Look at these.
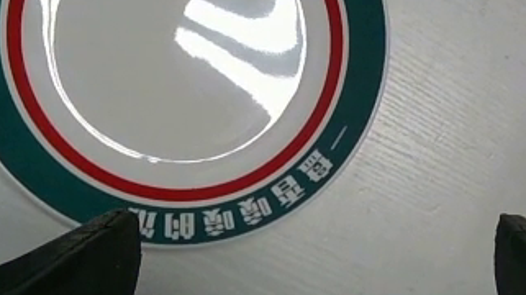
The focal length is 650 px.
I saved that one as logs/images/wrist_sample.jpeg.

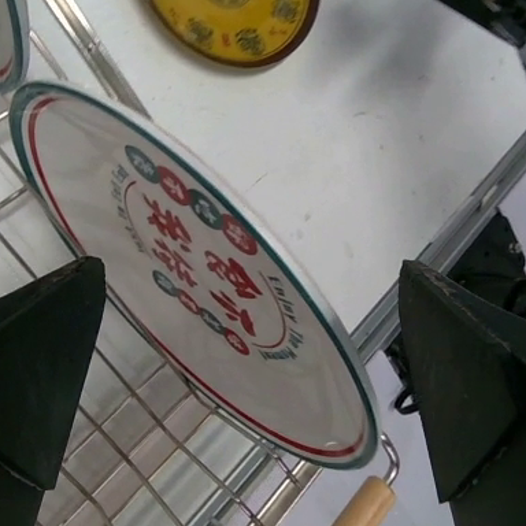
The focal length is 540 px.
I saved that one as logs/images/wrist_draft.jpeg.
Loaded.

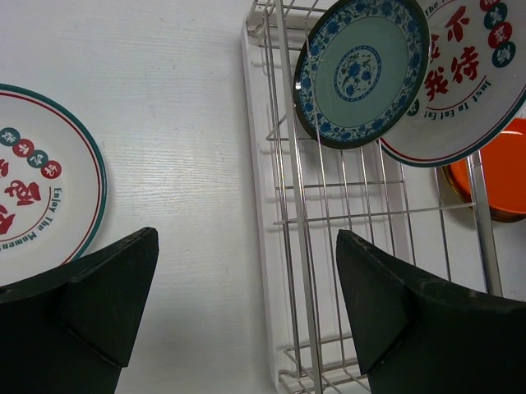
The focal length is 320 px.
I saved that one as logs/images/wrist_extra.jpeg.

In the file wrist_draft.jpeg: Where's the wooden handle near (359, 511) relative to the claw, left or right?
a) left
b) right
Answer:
b
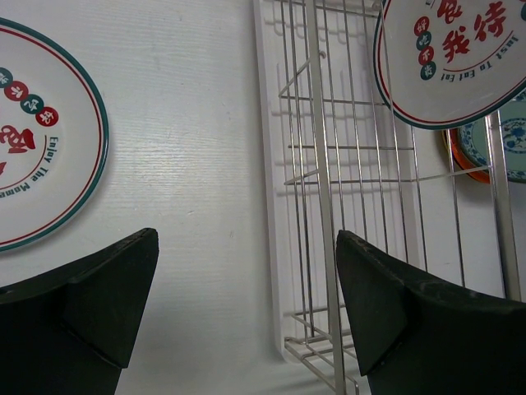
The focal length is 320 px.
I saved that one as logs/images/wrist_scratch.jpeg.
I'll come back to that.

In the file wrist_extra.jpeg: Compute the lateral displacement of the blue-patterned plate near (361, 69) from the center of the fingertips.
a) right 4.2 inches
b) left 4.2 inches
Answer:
a
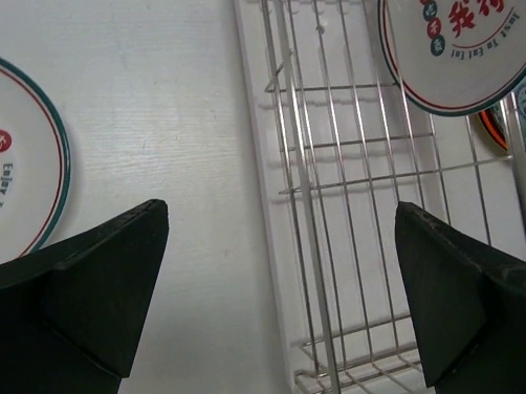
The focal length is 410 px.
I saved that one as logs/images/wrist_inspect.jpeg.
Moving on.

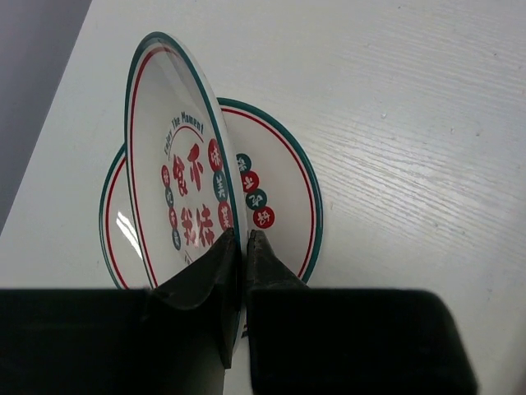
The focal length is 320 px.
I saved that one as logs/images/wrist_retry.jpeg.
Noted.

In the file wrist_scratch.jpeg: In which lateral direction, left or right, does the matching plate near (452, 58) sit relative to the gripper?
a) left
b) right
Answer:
b
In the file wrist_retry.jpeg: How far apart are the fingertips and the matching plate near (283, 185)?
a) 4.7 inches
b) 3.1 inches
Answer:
a
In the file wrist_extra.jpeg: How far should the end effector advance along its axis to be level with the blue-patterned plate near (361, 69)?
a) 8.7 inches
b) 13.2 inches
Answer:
a
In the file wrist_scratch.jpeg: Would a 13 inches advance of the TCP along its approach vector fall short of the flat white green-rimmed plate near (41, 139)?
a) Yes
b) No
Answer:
b
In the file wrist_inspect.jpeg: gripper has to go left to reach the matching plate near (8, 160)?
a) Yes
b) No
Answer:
a
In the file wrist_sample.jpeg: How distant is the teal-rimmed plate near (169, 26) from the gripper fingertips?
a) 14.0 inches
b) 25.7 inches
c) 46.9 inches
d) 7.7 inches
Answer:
d
